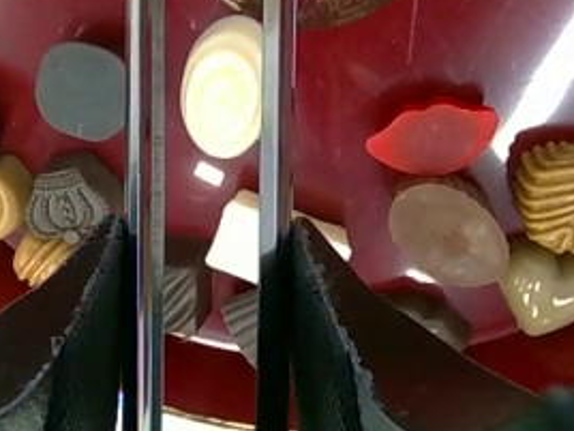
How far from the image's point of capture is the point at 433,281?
24.7 centimetres

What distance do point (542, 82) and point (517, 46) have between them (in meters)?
0.01

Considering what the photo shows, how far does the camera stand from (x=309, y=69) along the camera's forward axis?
22.6 centimetres

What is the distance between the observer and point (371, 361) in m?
0.09

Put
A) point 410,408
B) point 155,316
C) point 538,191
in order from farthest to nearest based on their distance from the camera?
point 538,191, point 155,316, point 410,408

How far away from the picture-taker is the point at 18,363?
83 millimetres

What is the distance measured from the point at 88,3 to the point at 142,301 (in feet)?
0.40

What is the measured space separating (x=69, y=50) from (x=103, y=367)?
0.14m

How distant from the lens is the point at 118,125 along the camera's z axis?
0.22 meters

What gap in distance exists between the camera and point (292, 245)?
132 millimetres

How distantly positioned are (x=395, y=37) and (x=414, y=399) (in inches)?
6.28

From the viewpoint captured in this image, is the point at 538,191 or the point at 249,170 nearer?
the point at 538,191

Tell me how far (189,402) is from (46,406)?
0.19m

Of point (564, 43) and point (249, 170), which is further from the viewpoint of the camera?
point (249, 170)

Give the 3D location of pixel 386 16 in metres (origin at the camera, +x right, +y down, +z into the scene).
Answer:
(0.026, -0.052, 0.219)

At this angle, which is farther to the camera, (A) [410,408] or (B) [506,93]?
(B) [506,93]

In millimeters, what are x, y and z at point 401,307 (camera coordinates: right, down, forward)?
(32, 26, 248)

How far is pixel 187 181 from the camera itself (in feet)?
0.80

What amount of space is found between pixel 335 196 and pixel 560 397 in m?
0.20

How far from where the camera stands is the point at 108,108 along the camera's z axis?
22.0cm

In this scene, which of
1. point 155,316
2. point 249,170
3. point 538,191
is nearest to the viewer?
point 155,316

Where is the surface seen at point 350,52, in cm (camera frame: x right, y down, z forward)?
(1.7, -4.4, 22.4)

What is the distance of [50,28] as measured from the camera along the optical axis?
0.23m
